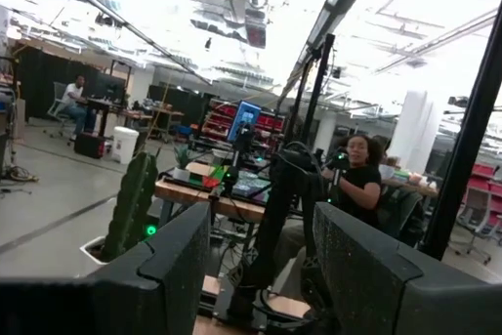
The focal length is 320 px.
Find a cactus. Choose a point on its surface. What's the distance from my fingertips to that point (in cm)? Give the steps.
Where the fingertips would meet: pixel (266, 217), depth: about 11.0 cm
Cactus: pixel (131, 207), depth: about 63.3 cm
Ahead = object depth - fingertip depth = 63.3 - 11.0 = 52.3 cm
Right of the fingertips: about -22.3 cm
Down from the fingertips: about 7.3 cm
Distance = sqrt(ahead^2 + right^2 + down^2) = sqrt(52.3^2 + (-22.3)^2 + 7.3^2) = 57.3 cm
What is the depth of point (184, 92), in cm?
555.8
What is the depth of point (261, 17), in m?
4.92
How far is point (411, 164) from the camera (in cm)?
481.9
